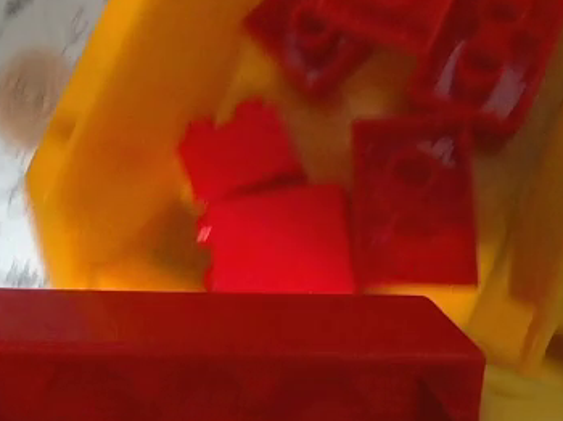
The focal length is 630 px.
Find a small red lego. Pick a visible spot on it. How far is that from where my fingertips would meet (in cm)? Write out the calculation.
Where the fingertips would meet: at (197, 397), depth ≈ 9.3 cm
Small red lego: at (279, 240), depth ≈ 17.3 cm
Ahead = object depth - fingertip depth = 17.3 - 9.3 = 8.0 cm
Right of the fingertips ≈ 2.3 cm
Down from the fingertips ≈ -1.3 cm
Total distance = √(ahead² + right² + down²) = √(8.0² + 2.3² + (-1.3)²) = 8.4 cm
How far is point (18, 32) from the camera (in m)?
0.25
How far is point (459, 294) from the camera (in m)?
0.18
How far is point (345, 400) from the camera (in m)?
0.07
